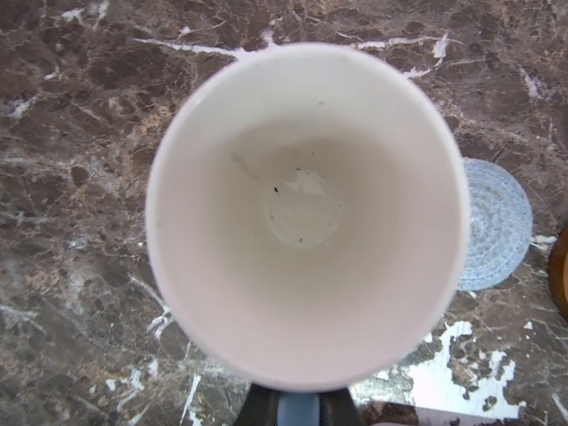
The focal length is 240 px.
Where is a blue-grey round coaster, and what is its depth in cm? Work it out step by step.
Position in the image: (501, 206)
Edge pixels: (493, 285), (499, 166)
Size in the image = √((499 - 493)² + (285 - 166)²) = 119 px
Physical size ≈ 9.4 cm
Depth = focal length × physical size / size in the image = 240 × 9.4 / 119 = 19.0 cm
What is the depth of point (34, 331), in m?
0.210
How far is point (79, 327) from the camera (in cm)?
21.0
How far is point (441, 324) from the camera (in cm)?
20.5
